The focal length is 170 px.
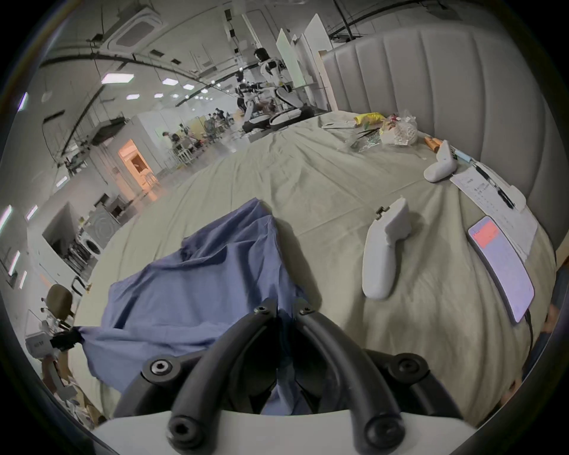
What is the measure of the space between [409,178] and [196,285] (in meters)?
0.44

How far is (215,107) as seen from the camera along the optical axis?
4.95 metres

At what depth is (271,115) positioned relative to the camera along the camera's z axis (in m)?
3.27

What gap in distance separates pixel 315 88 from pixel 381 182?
3.74m

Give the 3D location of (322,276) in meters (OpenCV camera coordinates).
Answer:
(0.046, 0.061, 0.199)

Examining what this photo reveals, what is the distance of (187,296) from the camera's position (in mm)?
243

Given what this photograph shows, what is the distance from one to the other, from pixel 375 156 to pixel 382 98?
0.34m

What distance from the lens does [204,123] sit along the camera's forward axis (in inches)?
202.16

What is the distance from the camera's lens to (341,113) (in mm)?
698

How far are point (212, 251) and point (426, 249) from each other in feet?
1.11

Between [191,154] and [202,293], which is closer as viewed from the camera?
[202,293]

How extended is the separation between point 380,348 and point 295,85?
3.98 m

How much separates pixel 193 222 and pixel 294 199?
28.5cm

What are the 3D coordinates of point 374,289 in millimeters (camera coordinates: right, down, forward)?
(95, 66, 154)

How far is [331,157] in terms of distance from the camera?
0.40m

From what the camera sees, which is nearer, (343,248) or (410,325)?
(410,325)

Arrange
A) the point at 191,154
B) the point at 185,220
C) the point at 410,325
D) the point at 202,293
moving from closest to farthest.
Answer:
the point at 410,325 → the point at 202,293 → the point at 185,220 → the point at 191,154

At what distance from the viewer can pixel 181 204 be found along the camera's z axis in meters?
0.56

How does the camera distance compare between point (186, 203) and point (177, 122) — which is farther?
point (177, 122)

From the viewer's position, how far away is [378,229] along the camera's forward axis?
7.22 inches

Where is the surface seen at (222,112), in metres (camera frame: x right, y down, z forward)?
(-2.339, -4.308, 5.068)

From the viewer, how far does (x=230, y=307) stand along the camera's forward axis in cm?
20.5

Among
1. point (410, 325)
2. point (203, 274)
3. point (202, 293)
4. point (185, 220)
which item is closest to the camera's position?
point (410, 325)
